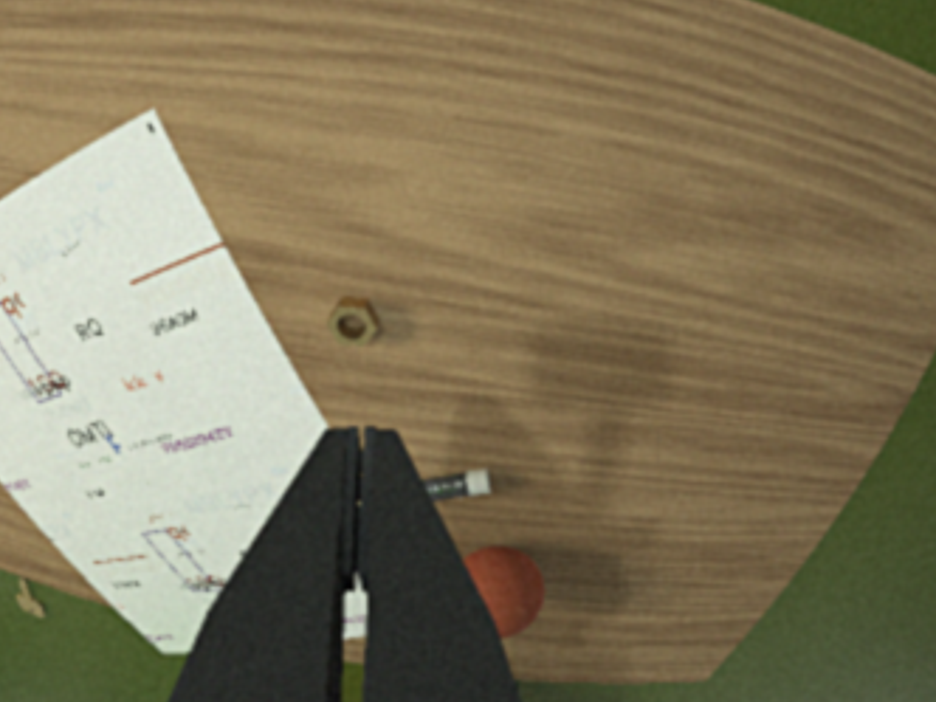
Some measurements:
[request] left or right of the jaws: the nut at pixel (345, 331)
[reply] Left
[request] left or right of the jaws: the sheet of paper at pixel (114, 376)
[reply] Left
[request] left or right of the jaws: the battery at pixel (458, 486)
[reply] Right
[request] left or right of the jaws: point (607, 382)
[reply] Right
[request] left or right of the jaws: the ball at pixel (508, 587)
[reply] Right
